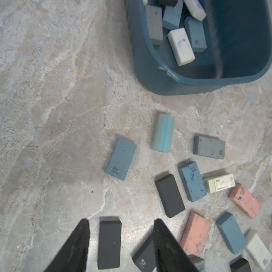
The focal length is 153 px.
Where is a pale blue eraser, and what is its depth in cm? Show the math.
Location: (163, 131)
Endpoints: (160, 151), (166, 114)
Apparent size = sqrt((166 - 160)^2 + (151 - 114)^2) = 37 px
Physical size ≈ 4.5 cm
Depth = focal length * physical size / apparent size = 153 * 4.5 / 37 = 18.6 cm
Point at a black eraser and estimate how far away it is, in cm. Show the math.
Location: (109, 242)
Endpoints: (97, 242), (120, 243)
Apparent size = sqrt((120 - 97)^2 + (243 - 242)^2) = 23 px
Physical size ≈ 2.6 cm
Depth = focal length * physical size / apparent size = 153 * 2.6 / 23 = 17.3 cm
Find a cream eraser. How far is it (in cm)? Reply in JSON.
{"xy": [218, 183], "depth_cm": 20.6}
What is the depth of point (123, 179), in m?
0.18
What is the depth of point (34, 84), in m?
0.17
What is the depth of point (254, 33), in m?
0.19
